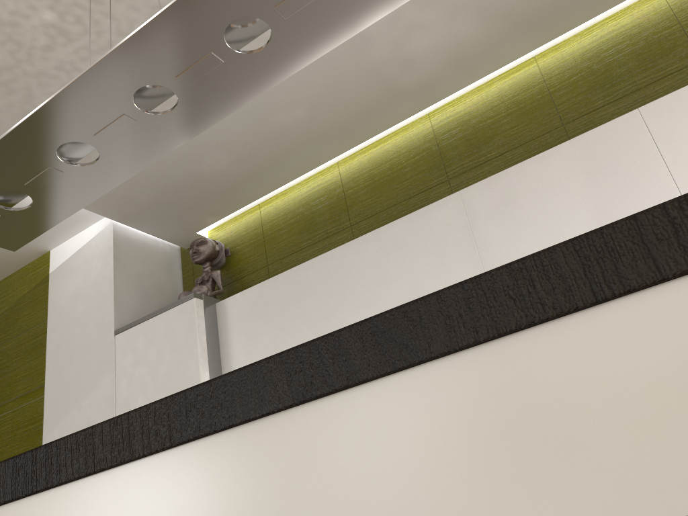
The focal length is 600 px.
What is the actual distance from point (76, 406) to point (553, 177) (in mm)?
2387

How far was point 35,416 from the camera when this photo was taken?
9.88 feet

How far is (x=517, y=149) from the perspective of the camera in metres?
2.51

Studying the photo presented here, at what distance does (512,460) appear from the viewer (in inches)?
16.9

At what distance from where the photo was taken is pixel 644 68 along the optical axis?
2315 mm

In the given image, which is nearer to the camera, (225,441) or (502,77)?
(225,441)

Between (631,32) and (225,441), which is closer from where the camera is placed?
(225,441)

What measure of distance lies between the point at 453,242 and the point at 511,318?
175 cm

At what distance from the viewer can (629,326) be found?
0.41 meters

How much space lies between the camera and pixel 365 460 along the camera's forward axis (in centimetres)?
49

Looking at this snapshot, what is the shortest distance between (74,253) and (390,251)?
6.21ft

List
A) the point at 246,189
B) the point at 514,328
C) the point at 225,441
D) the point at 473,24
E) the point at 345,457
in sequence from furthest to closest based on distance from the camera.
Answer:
1. the point at 246,189
2. the point at 473,24
3. the point at 225,441
4. the point at 345,457
5. the point at 514,328

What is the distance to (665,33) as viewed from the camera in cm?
231

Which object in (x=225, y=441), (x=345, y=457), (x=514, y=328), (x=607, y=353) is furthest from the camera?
(x=225, y=441)

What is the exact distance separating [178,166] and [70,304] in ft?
3.32

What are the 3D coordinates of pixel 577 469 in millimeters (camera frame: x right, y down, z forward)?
(159, 144, 405)

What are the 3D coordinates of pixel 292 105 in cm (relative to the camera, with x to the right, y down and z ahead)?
(-22, -65, 254)

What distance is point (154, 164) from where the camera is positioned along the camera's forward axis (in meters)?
2.73

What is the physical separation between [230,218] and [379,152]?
97cm

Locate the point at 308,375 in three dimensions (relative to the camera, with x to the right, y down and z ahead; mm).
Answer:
(-33, 106, 540)

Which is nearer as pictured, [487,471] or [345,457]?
[487,471]

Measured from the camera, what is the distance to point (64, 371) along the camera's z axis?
2.99 meters

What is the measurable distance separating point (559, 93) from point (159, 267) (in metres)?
2.21
